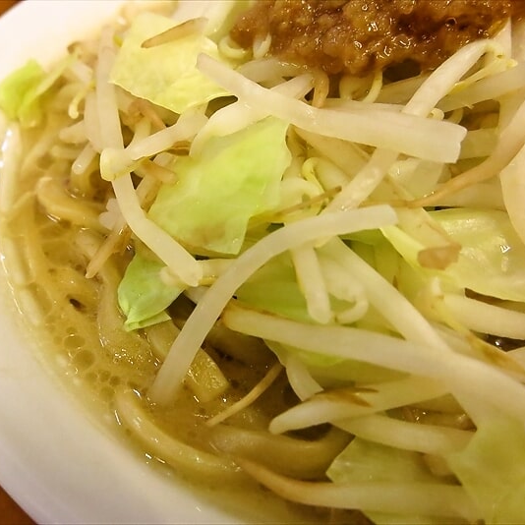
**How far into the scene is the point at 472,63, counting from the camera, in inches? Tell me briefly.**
The point at 472,63 sits 8.9 inches from the camera.

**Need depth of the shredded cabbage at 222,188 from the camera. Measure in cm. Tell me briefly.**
Measured from the camera, the shredded cabbage at 222,188 is 22.1 centimeters away.

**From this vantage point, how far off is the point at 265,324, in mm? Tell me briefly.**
The z-distance from the camera to the point at 265,324 is 213 millimeters.

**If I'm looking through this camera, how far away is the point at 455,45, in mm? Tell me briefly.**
The point at 455,45 sits 231 millimeters from the camera.

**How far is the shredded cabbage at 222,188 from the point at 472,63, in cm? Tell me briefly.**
Going straight from the shredded cabbage at 222,188 to the point at 472,63 covers 6.8 centimeters.

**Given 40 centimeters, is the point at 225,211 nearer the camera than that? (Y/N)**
Y

